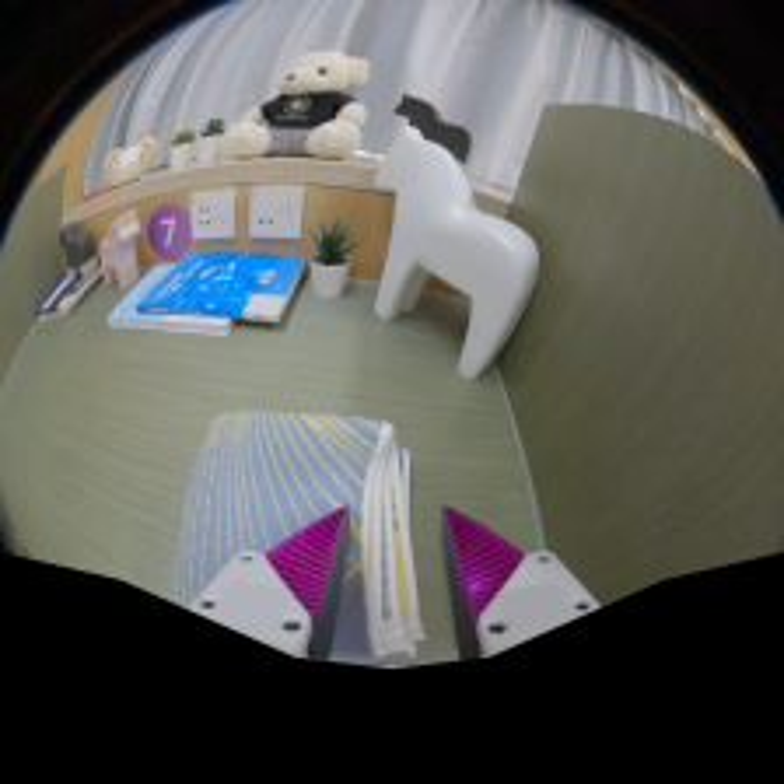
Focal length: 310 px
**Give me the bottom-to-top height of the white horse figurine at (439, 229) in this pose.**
24.2 centimeters

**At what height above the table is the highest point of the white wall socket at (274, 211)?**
14.6 centimeters

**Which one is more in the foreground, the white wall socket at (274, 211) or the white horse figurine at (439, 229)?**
the white horse figurine

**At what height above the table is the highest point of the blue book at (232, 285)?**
3.3 centimeters

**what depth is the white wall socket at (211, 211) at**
36.9 centimeters

